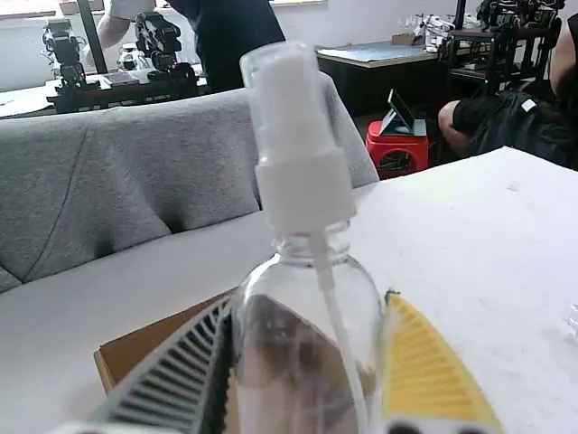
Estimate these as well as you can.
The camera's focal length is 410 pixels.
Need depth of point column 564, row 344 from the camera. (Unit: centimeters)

33.6 cm

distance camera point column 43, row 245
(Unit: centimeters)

48.2 cm

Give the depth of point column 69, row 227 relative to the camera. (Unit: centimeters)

48.6 cm

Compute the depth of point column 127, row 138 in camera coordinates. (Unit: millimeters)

468 mm

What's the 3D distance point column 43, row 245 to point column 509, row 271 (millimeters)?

523 mm

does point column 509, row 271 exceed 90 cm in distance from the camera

no

